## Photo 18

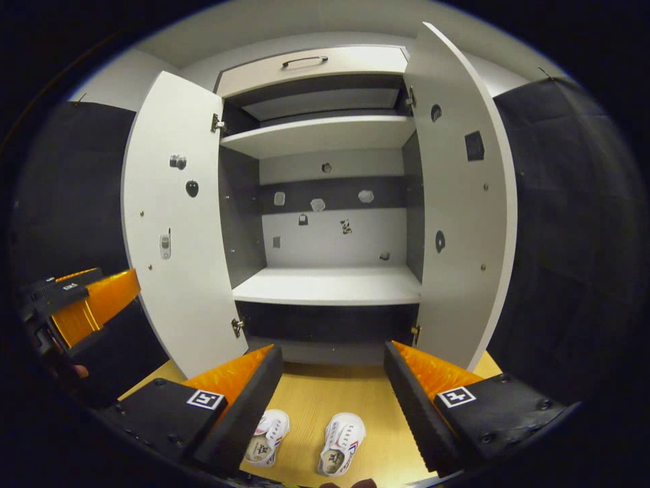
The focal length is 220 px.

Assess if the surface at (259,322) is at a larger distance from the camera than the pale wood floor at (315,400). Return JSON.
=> {"value": true}
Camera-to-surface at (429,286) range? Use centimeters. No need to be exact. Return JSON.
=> {"value_cm": 39}
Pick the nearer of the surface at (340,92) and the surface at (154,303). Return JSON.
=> {"value": "surface at (154,303)"}
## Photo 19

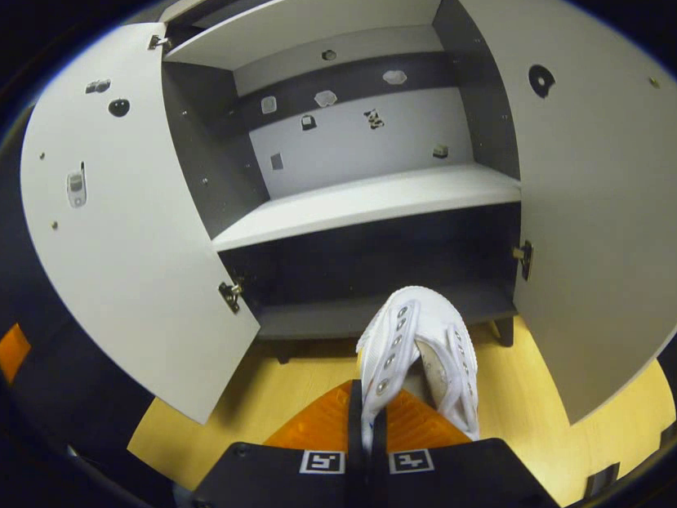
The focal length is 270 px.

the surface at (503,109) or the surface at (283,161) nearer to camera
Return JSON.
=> {"value": "surface at (503,109)"}
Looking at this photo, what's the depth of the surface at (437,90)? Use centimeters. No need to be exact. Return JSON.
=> {"value_cm": 43}
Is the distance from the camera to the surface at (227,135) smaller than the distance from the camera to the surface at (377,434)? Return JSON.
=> {"value": false}
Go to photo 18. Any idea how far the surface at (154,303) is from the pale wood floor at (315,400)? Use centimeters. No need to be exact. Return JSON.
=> {"value_cm": 50}
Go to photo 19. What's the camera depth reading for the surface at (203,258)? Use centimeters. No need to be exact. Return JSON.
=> {"value_cm": 37}
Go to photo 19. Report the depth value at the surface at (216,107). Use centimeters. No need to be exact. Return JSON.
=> {"value_cm": 44}
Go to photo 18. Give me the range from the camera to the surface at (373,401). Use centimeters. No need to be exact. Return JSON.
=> {"value_cm": 43}
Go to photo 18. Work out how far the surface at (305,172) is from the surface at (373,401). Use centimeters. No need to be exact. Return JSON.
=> {"value_cm": 84}
